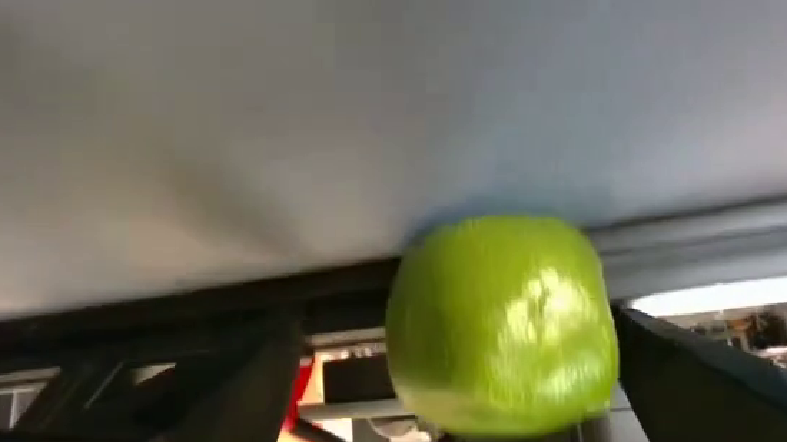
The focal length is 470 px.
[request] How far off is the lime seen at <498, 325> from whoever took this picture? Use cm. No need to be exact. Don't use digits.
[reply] nine centimetres
